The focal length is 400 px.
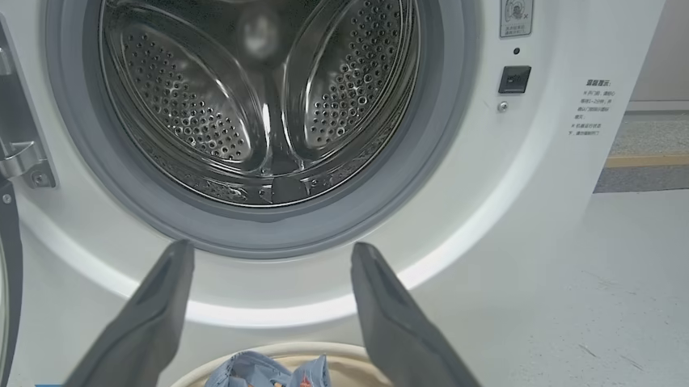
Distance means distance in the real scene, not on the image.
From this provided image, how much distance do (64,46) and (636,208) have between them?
1.352 m

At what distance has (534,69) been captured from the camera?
1.131ft

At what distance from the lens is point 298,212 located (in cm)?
40.2

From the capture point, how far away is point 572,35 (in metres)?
0.322

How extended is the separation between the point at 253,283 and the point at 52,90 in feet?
0.841

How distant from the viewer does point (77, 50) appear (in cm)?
27.2

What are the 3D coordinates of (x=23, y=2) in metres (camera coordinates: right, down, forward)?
(-0.222, -0.135, 0.249)

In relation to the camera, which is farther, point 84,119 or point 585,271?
point 585,271

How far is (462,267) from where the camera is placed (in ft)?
1.363

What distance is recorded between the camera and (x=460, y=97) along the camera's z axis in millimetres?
343

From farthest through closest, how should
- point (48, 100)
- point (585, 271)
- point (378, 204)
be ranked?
1. point (585, 271)
2. point (378, 204)
3. point (48, 100)

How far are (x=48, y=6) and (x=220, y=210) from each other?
216mm

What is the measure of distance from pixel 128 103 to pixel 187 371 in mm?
301

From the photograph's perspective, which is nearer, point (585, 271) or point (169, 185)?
point (169, 185)

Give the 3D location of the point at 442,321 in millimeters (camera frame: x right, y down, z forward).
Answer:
(106, 142, 452)

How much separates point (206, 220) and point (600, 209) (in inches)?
44.42

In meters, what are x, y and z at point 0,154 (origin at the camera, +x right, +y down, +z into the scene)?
(-0.254, -0.030, 0.261)

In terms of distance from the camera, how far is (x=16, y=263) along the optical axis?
0.915ft

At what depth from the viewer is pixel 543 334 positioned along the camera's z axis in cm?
74.6

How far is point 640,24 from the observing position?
0.324 m

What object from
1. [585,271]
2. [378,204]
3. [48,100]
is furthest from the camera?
[585,271]
